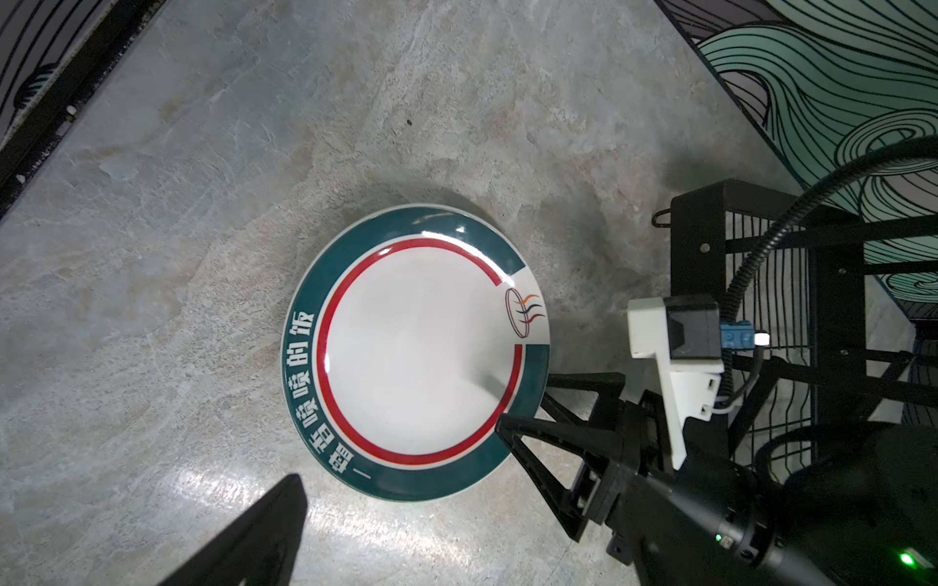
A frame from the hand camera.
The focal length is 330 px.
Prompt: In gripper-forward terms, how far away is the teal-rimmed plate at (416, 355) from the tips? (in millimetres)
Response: 147

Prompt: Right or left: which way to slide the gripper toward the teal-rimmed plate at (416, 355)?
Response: left

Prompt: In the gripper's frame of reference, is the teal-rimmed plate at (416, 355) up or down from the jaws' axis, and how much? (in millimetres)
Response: 63 down

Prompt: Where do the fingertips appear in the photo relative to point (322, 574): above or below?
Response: above

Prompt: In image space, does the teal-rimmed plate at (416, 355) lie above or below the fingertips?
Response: above

